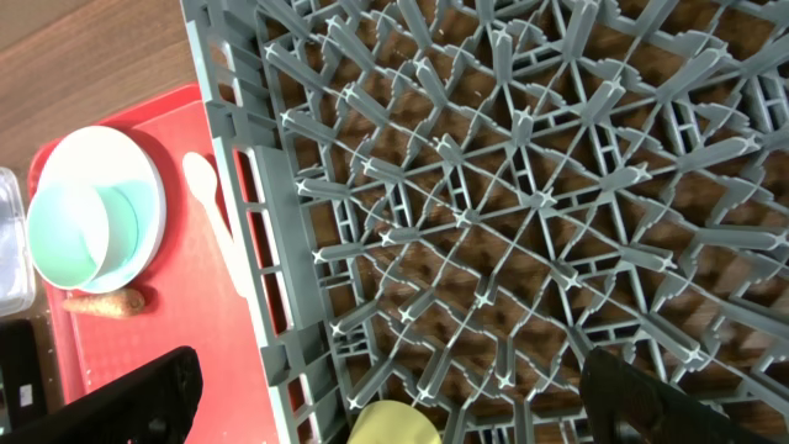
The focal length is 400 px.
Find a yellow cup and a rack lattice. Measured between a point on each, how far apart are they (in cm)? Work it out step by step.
Yellow cup: at (393, 424), depth ≈ 31.1 cm
Rack lattice: at (494, 185), depth ≈ 32.6 cm
Gap in the image plane ≈ 20.5 cm
Depth gap = 32.6 - 31.1 = 1.5 cm
Distance = sqrt(gap in the image plane^2 + depth gap^2) = sqrt(20.5^2 + 1.5^2) = 20.6 cm
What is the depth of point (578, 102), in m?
0.306
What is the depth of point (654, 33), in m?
0.289
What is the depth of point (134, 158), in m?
0.432
